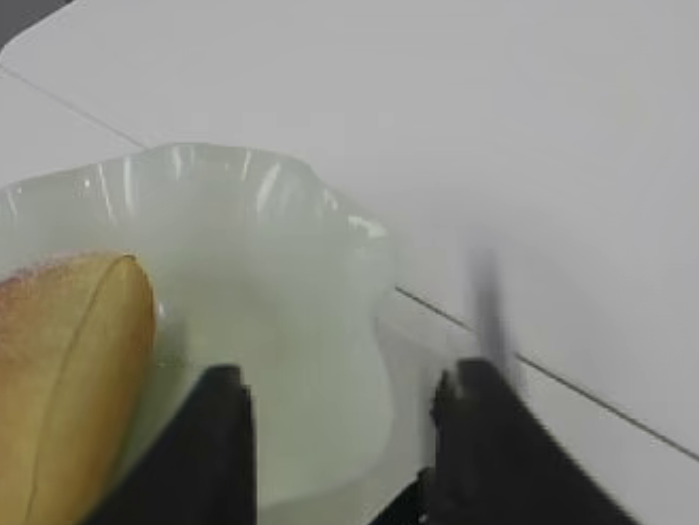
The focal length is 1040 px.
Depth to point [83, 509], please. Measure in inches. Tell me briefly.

The depth of point [83, 509] is 13.0 inches.

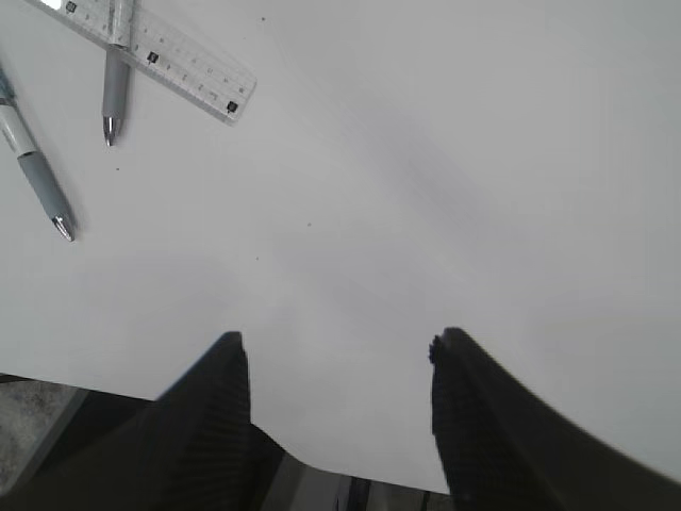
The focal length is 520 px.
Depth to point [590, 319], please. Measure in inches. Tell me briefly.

The depth of point [590, 319] is 11.5 inches.

